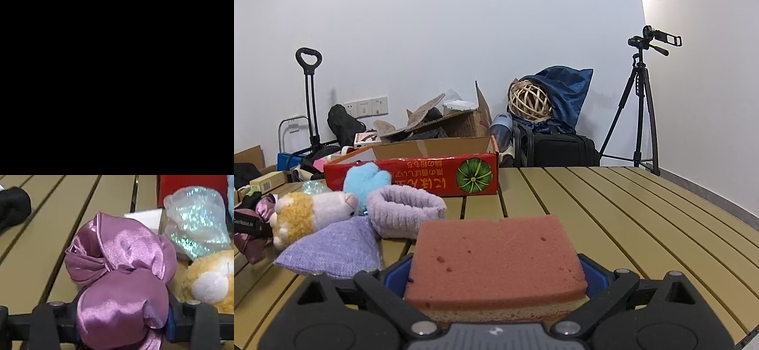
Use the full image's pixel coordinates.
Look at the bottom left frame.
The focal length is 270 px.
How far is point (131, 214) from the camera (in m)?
0.27
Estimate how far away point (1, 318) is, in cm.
8.4
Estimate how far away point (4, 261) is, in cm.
23.6
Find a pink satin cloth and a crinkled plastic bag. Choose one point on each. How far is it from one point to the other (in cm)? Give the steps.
Pink satin cloth: at (120, 272), depth ≈ 13.1 cm
Crinkled plastic bag: at (195, 221), depth ≈ 21.3 cm
Gap across the image ≈ 6.5 cm
Depth gap = 21.3 - 13.1 = 8.2 cm
Total distance = √(gap across the image² + depth gap²) = √(6.5² + 8.2²) = 10.5 cm
